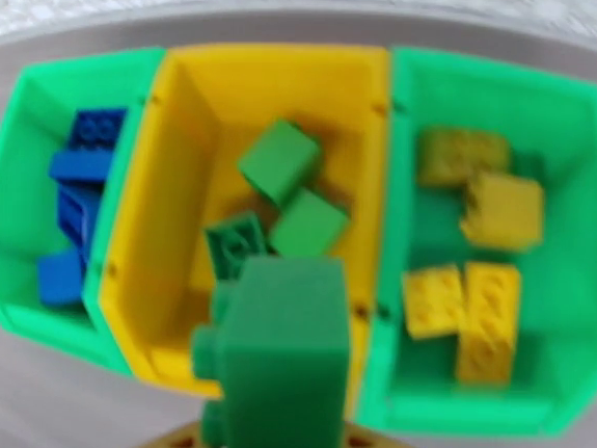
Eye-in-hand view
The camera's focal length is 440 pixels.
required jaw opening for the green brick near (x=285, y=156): 4cm
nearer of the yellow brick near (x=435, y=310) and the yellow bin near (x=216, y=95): The yellow brick
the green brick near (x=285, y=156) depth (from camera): 24cm
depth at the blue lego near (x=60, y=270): 25cm
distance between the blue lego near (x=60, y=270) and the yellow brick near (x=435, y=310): 22cm
